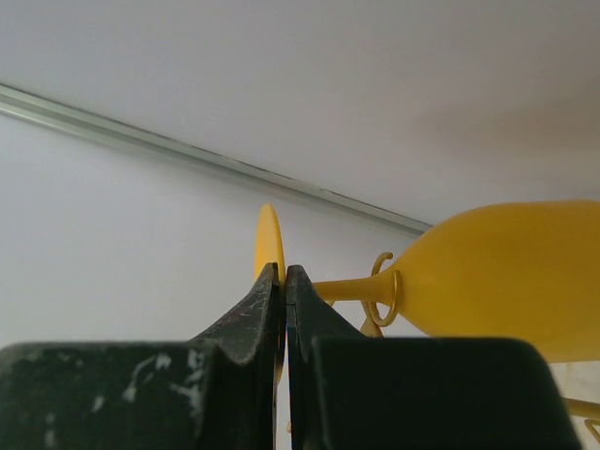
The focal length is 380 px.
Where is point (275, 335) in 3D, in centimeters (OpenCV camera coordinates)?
(-0.6, 2.5, 8.5)

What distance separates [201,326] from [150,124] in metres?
0.30

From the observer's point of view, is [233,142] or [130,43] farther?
[233,142]

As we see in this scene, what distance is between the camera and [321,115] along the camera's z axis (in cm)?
36.1

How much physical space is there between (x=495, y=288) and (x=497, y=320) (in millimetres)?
12

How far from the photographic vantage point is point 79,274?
522 millimetres

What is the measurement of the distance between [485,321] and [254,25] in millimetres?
240

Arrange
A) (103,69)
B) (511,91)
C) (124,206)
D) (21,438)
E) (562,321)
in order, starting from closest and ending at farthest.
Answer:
(21,438) < (562,321) < (511,91) < (103,69) < (124,206)

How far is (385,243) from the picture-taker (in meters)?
0.62

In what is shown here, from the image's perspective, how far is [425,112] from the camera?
309 millimetres

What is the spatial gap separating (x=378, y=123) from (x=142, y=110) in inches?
11.58

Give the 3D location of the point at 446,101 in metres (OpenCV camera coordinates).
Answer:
(0.111, -0.094, 0.287)

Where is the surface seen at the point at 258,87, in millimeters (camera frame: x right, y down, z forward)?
(-37, -125, 344)

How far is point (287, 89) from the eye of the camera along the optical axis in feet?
1.10

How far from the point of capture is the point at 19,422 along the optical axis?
0.097 ft

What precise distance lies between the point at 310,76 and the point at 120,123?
341 millimetres

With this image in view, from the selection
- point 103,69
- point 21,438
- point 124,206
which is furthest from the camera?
point 124,206

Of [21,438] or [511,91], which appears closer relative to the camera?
[21,438]

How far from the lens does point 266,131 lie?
42.5cm

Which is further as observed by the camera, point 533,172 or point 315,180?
point 315,180

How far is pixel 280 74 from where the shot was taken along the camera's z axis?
1.033 ft

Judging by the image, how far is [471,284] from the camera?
150mm

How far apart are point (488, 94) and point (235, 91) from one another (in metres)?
0.22
